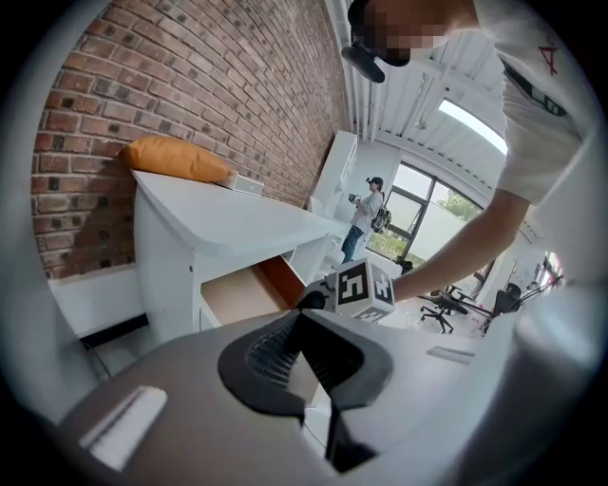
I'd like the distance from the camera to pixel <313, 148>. It's 1.43 m away.
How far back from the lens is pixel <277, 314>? Looks like 0.10 m.
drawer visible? Yes.
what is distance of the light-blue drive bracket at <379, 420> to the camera There isn't a light-blue drive bracket in this view.
